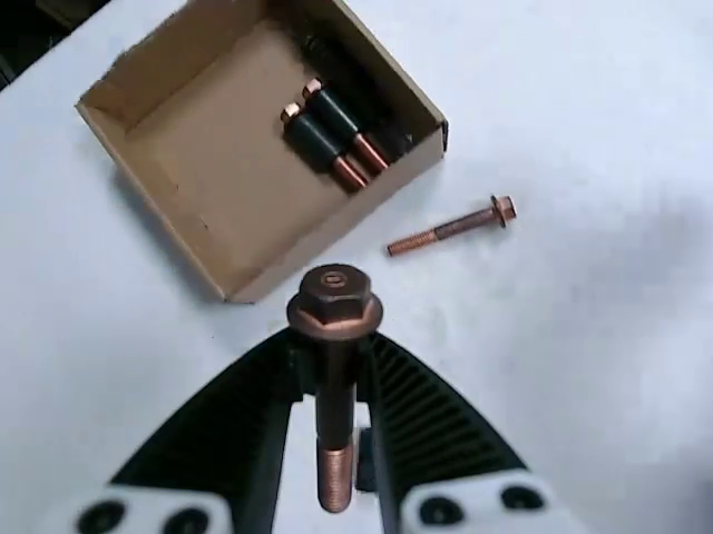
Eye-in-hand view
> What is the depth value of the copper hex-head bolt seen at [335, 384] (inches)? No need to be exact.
Looks like 5 in.
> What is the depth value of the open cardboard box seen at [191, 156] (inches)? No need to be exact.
Looks like 13 in.
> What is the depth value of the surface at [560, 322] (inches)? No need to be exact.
Looks like 11 in.
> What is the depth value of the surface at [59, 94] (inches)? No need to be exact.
Looks like 14 in.
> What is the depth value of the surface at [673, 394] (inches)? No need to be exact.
Looks like 11 in.
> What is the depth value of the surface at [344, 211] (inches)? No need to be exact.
Looks like 11 in.
